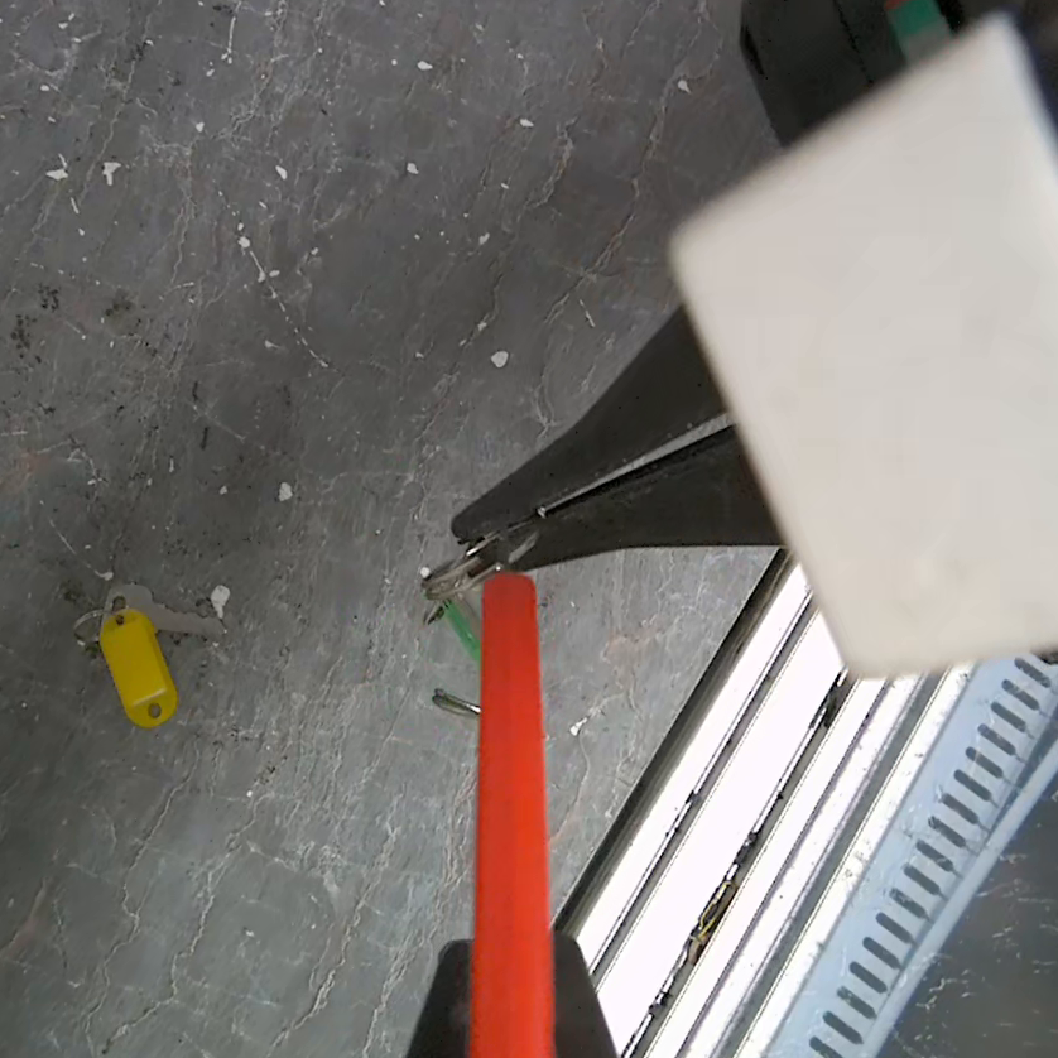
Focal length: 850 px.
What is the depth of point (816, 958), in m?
0.35
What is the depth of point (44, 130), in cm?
40.5
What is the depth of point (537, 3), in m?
0.42
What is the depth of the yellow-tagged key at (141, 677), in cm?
34.7
